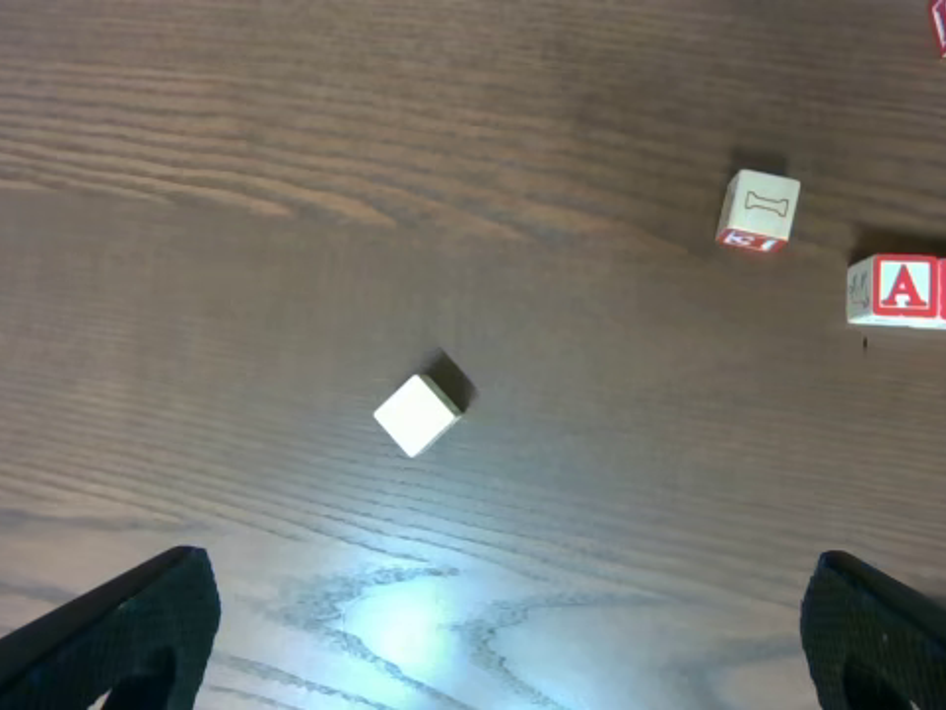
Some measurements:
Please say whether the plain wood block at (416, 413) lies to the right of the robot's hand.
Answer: no
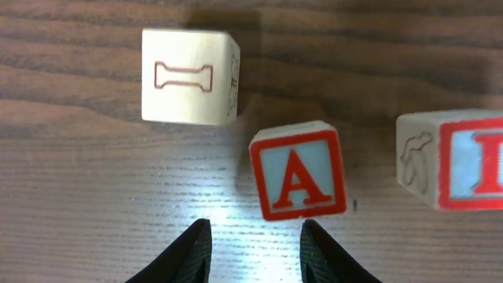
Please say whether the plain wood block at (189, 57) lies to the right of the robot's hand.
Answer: no
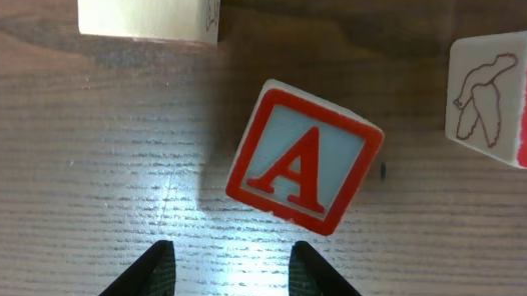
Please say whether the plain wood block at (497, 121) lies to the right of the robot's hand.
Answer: yes
